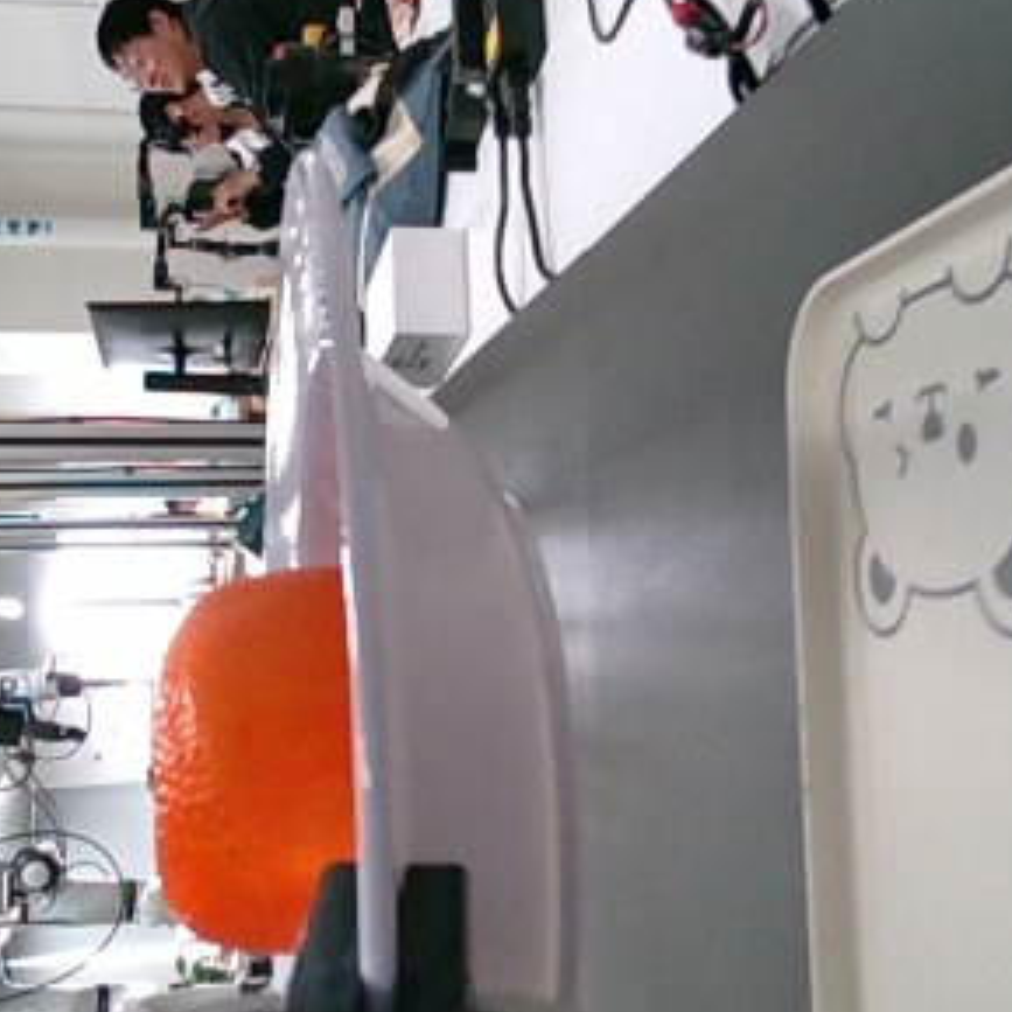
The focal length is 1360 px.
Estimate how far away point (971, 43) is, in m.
0.367
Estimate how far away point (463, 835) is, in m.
0.164
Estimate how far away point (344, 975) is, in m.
0.136
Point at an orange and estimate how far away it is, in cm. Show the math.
Pixel: (250, 709)
Endpoints: (252, 579), (252, 950)
Span in pixels = 950 − 579 = 371 px
Actual span ≈ 5.8 cm
Depth = focal length × actual span / span in pixels = 1360 × 5.8 / 371 = 21.3 cm
